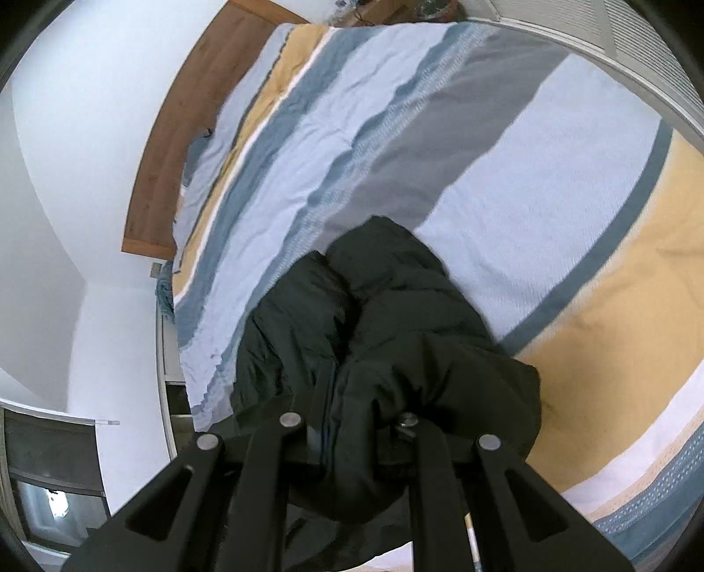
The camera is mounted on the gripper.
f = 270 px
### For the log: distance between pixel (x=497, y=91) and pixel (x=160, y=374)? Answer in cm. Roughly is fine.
Straight line: 215 centimetres.

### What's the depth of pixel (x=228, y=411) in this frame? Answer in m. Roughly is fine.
I'd say 0.69 metres.

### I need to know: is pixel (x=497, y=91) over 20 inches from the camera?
no

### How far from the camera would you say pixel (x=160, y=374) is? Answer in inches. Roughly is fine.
About 59 inches.

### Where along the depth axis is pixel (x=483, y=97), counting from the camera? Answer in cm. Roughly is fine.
The depth is 27 centimetres.

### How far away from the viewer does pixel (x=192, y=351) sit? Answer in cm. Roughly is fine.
About 104 centimetres.

